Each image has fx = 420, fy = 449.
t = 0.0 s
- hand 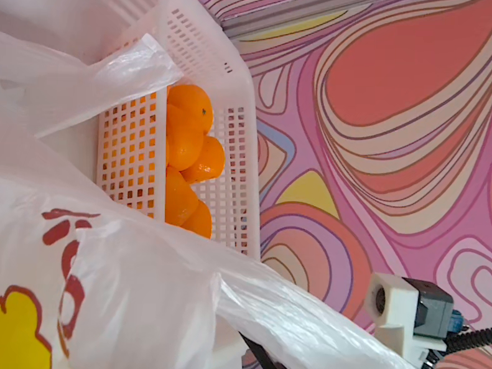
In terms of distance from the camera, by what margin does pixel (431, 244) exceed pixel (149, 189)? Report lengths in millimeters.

394 mm

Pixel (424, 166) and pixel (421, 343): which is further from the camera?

Pixel (424, 166)

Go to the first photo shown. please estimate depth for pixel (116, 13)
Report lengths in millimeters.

476 mm

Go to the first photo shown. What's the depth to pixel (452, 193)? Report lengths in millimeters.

748 mm

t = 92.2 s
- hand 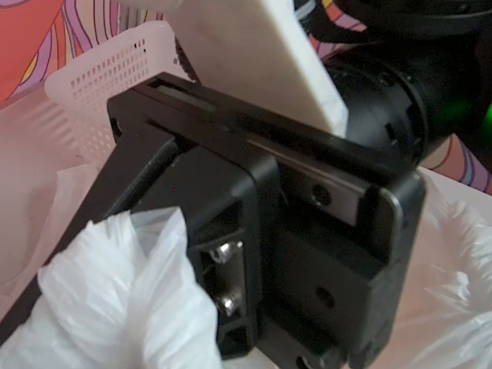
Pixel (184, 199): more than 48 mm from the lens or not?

Yes

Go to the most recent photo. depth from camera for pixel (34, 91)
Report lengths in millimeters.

625 mm

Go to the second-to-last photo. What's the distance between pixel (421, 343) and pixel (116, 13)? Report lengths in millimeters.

430 mm

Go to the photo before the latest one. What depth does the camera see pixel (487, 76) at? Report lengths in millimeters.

749 mm

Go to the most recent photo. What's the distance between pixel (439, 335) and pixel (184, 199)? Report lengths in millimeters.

165 mm

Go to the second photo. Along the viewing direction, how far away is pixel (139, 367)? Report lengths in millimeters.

84 mm

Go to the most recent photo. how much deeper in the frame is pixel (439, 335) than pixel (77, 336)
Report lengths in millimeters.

134 mm

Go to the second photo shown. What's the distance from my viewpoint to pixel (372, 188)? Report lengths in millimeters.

110 mm

